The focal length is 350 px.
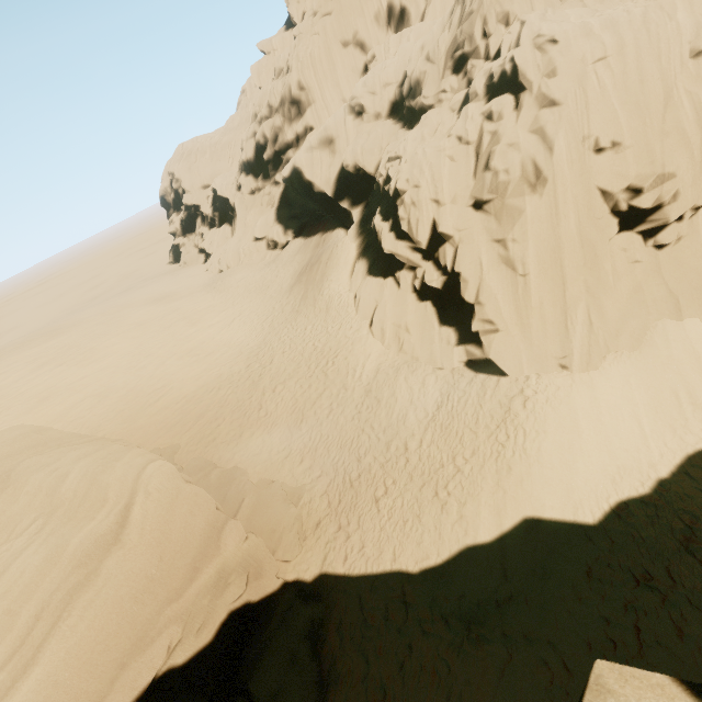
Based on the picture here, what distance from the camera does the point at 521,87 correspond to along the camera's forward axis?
14.4 m

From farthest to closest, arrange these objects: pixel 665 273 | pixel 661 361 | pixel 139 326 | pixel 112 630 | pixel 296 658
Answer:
pixel 139 326, pixel 665 273, pixel 661 361, pixel 296 658, pixel 112 630

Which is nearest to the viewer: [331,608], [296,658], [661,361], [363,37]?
[296,658]

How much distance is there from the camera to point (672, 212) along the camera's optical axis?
12.0m

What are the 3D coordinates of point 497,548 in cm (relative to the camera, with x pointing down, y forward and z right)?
(517, 917, 383)

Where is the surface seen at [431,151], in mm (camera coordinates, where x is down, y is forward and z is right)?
(-9926, 17500, 4020)

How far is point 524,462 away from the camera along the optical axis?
10070 millimetres

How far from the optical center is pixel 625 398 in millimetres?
10820

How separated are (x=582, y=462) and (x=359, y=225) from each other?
64.7 feet

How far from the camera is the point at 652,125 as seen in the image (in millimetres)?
11977

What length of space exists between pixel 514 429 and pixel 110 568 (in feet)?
36.6

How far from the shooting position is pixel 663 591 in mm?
7508

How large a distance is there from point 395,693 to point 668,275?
15218 millimetres

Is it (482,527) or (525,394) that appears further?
(525,394)

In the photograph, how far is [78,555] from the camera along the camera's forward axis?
7.96 meters

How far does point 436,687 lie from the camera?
7727 mm

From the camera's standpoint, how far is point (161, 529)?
354 inches

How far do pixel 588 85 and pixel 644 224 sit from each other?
5298 millimetres

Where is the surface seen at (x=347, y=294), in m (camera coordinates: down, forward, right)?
(-3.33, 20.72, -0.23)

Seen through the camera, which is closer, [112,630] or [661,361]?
[112,630]

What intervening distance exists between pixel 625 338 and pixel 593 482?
5441 millimetres

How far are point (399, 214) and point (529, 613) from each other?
1605 cm

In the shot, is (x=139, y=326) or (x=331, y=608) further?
(x=139, y=326)
